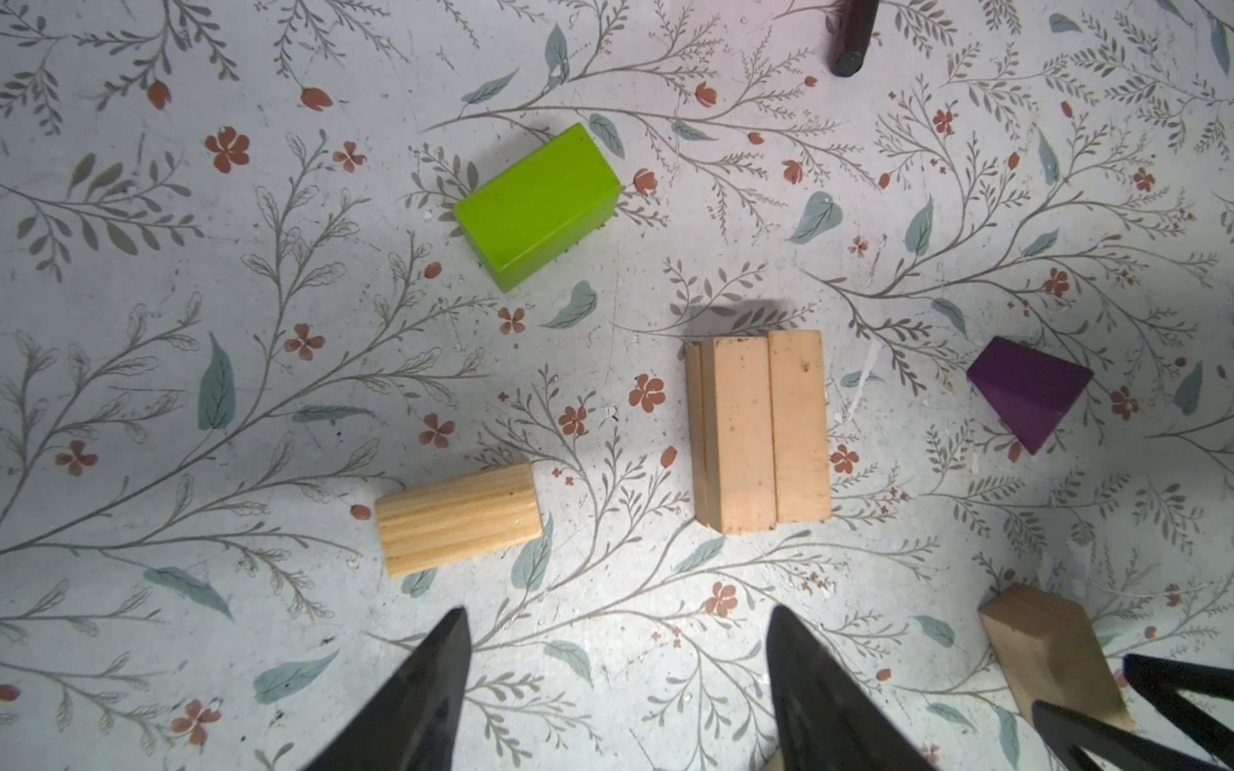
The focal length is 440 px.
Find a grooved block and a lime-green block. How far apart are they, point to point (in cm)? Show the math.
Grooved block: at (457, 516), depth ~ 17.2 cm
Lime-green block: at (536, 205), depth ~ 16.9 cm
Offset in the image plane ~ 11.8 cm
Depth offset = 17.2 - 16.9 = 0.3 cm
Total distance = sqrt(offset in the image plane**2 + depth offset**2) = sqrt(11.8**2 + 0.3**2) = 11.8 cm
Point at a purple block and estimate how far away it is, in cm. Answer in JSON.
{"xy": [1028, 389], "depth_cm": 21.5}
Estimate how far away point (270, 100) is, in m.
0.181
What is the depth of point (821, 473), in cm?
18.3
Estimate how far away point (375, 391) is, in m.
0.182
